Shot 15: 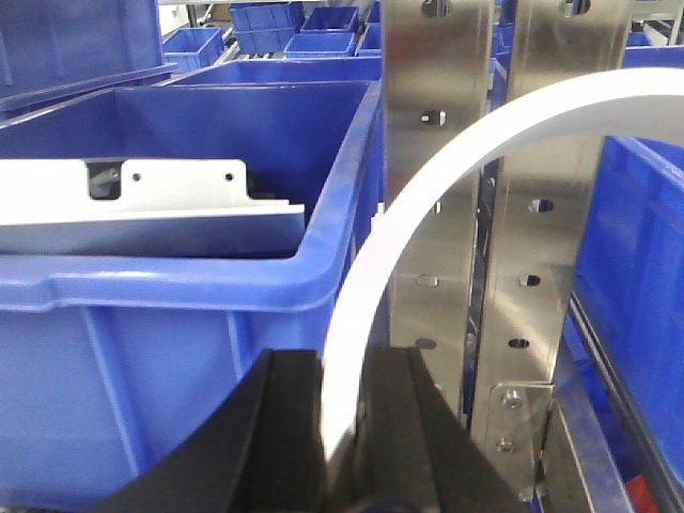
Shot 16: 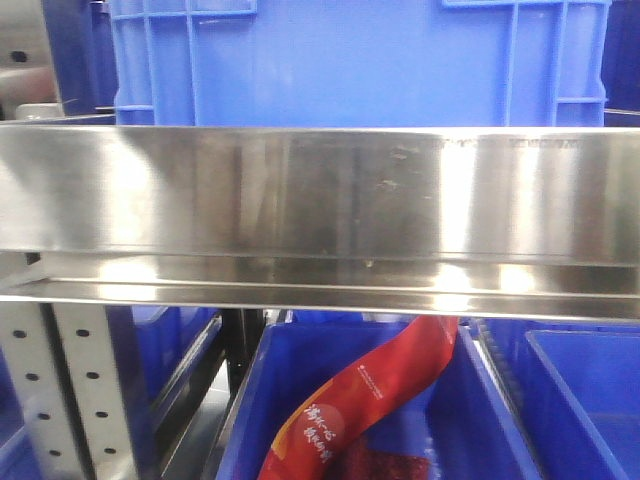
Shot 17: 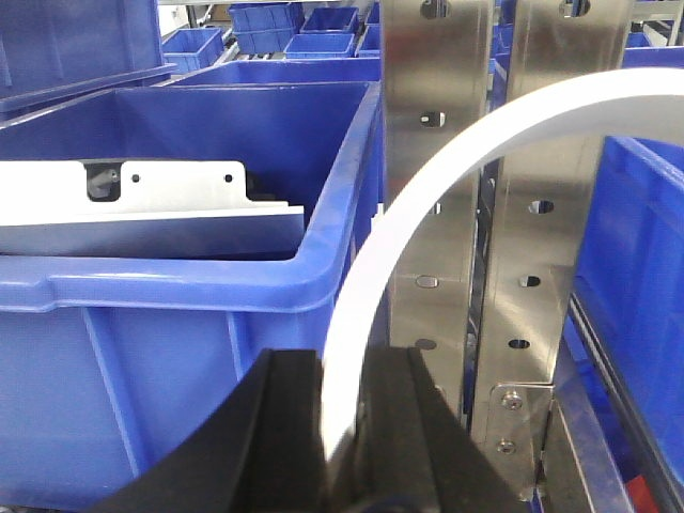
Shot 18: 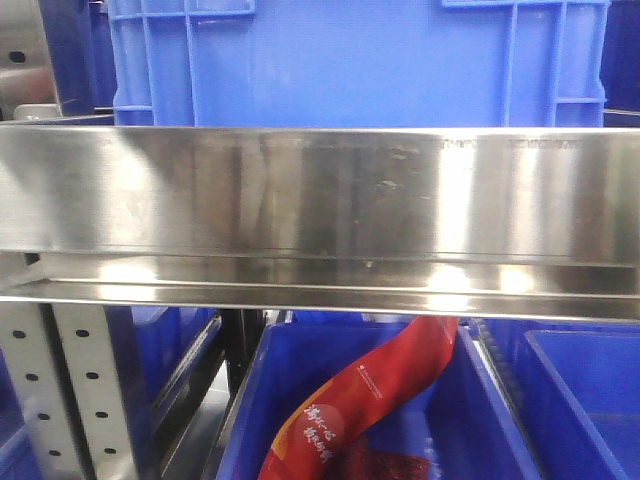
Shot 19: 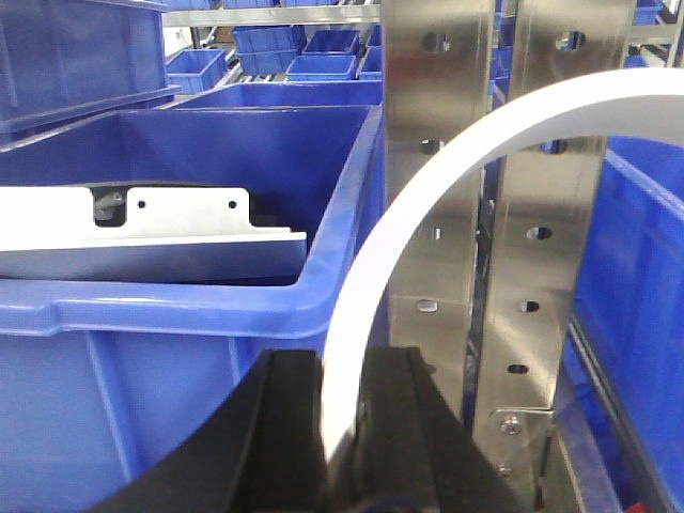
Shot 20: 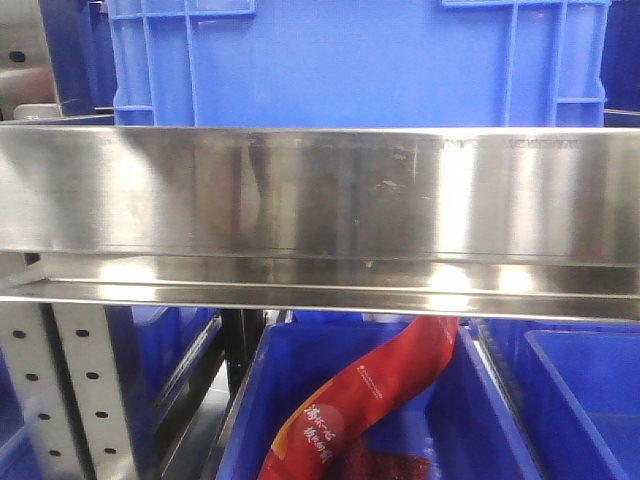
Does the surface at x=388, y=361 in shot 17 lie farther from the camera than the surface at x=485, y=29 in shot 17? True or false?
False.
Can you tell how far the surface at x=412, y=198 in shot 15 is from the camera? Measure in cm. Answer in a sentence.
The surface at x=412, y=198 in shot 15 appears at a camera distance of 12.5 cm.
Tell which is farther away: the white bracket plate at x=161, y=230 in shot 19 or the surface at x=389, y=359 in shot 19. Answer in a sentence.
Looking at the white bracket plate at x=161, y=230 in shot 19 and the surface at x=389, y=359 in shot 19, the one further back is the white bracket plate at x=161, y=230 in shot 19.
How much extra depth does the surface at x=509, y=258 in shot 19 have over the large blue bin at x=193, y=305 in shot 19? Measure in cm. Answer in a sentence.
The depth gap between the large blue bin at x=193, y=305 in shot 19 and the farther surface at x=509, y=258 in shot 19 is 6.3 cm.
